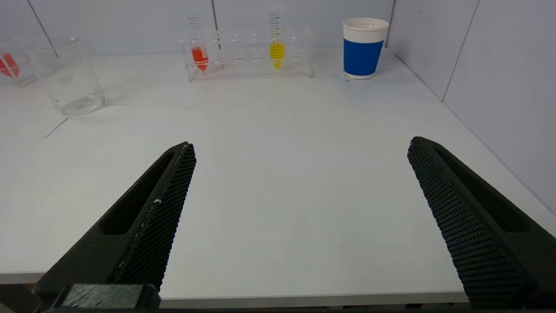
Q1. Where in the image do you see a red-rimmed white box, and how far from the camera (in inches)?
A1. red-rimmed white box not found

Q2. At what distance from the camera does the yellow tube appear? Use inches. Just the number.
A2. 20.2

